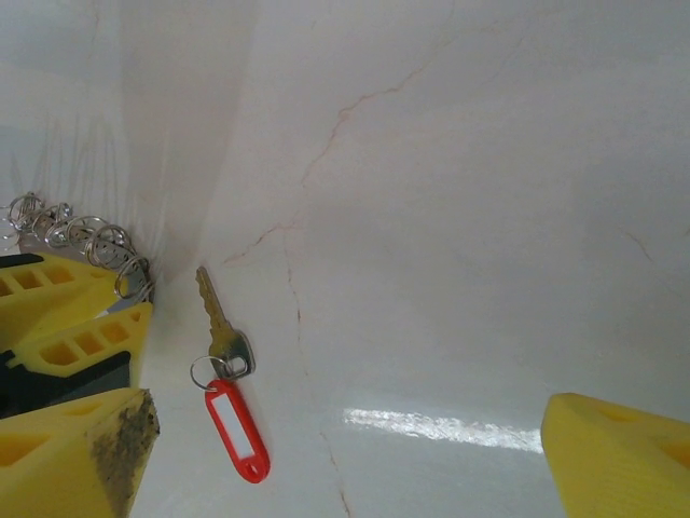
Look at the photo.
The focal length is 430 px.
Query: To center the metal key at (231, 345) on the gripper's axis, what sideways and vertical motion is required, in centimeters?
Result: 5.1 left, then 4.5 down
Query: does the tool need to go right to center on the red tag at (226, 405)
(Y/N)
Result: N.
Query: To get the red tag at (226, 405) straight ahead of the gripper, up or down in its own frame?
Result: down
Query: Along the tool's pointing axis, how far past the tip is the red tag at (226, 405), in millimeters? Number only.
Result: 70
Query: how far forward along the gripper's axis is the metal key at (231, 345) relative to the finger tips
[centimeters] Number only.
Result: 7.9
